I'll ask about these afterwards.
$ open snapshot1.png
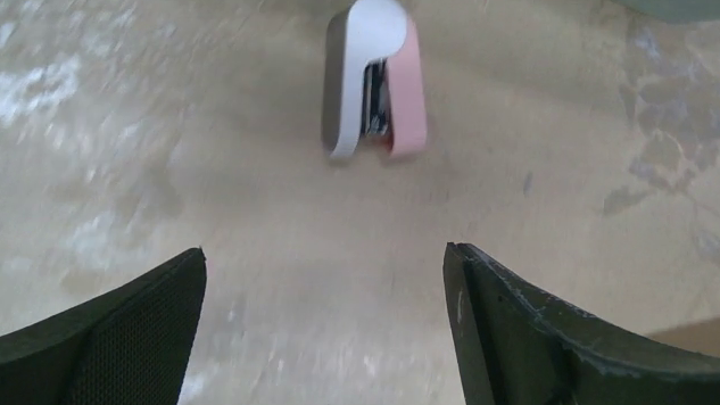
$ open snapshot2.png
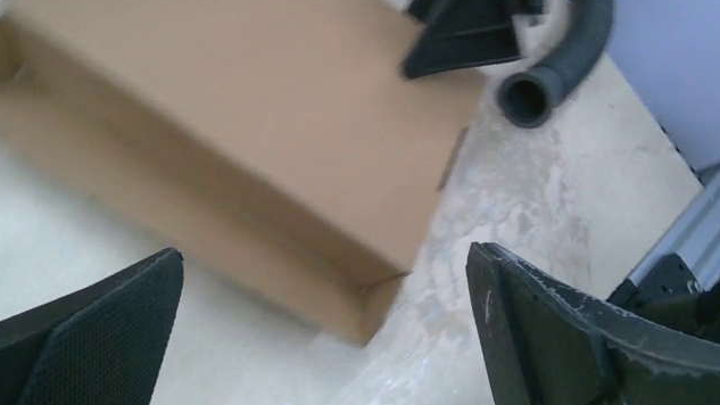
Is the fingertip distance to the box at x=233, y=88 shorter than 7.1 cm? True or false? false
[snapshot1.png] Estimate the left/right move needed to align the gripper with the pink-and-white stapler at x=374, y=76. right: 1.5 cm
